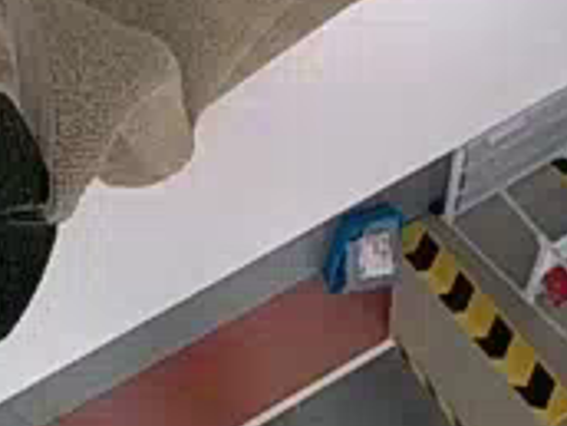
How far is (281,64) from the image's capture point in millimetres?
442

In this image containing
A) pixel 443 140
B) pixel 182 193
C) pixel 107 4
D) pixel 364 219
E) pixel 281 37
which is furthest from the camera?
pixel 364 219

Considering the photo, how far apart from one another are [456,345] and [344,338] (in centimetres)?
57.2

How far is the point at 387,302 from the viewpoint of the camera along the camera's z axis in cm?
288.8

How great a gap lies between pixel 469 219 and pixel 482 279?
23.5 cm

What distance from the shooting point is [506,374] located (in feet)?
7.140

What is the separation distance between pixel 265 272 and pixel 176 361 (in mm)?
428

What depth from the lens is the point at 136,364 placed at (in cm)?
222.3

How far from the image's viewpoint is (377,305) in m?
2.852

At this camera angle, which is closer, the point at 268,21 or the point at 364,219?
the point at 268,21

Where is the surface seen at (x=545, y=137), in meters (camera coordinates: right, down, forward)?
(0.880, -0.255, 2.390)

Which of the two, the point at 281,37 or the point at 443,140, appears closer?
the point at 281,37

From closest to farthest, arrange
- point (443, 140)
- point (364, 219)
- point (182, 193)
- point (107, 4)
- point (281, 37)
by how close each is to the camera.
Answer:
point (107, 4)
point (281, 37)
point (182, 193)
point (443, 140)
point (364, 219)

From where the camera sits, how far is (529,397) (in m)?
2.119

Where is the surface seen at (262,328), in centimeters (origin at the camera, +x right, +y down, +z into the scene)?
(-7.4, 39.9, 248.0)

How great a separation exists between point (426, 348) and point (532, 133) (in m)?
0.911

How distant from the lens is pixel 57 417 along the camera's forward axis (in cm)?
219.3

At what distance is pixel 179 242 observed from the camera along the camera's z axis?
514 millimetres

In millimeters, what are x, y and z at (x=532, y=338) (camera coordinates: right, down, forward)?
(771, 388, 2204)

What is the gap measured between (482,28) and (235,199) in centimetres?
22.1

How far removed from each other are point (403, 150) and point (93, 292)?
0.871 ft

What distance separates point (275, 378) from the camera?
2.839 meters

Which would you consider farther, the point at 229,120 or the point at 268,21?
the point at 229,120
